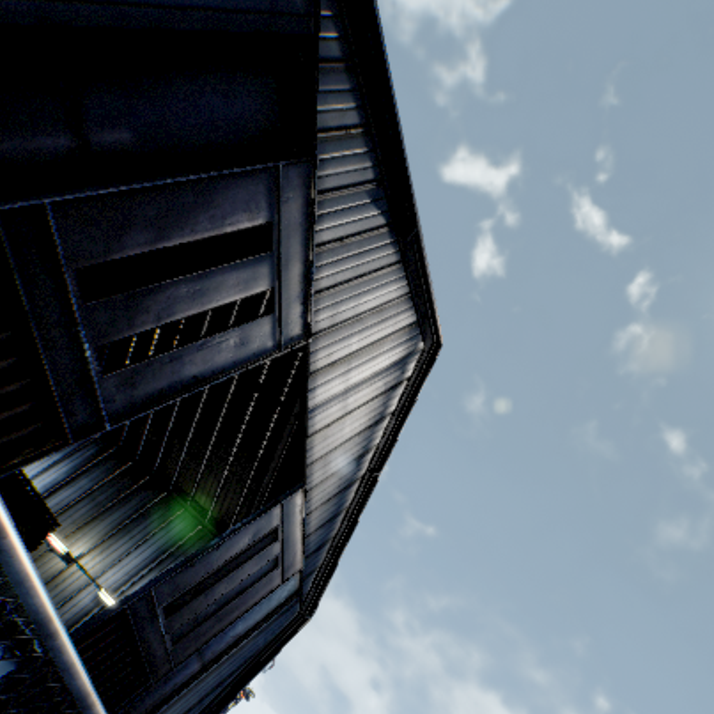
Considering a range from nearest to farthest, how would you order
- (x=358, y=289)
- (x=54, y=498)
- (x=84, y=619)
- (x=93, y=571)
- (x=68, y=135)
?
(x=68, y=135) → (x=358, y=289) → (x=84, y=619) → (x=93, y=571) → (x=54, y=498)

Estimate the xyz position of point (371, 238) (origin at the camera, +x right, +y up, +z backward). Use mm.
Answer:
(451, 3073, -15848)

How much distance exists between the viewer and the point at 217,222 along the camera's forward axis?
12.0m

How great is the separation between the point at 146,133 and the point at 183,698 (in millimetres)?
18172

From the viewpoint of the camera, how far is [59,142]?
10.1m

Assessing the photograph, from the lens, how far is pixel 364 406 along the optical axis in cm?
1955

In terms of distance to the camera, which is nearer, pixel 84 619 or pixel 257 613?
pixel 257 613

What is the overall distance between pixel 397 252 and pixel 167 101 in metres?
7.56

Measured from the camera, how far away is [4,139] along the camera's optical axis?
31.4 ft

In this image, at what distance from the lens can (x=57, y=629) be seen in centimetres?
185

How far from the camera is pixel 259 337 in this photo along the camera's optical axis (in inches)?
559

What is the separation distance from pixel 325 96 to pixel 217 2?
286cm

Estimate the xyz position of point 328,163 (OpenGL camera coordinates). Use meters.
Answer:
(-0.55, 4.22, -13.62)

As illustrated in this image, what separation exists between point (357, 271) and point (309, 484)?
24.7 feet

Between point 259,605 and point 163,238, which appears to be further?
point 259,605

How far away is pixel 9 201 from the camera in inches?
368

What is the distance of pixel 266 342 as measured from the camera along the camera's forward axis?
47.4ft

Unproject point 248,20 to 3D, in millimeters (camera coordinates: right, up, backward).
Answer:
(-1754, 5646, -10909)

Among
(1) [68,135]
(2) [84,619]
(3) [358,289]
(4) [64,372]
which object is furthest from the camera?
(2) [84,619]

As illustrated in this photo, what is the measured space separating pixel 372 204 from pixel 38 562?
22958mm

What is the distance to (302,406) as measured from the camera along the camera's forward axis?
1709 cm

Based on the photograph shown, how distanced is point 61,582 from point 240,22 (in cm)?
2448

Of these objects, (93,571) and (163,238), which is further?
(93,571)
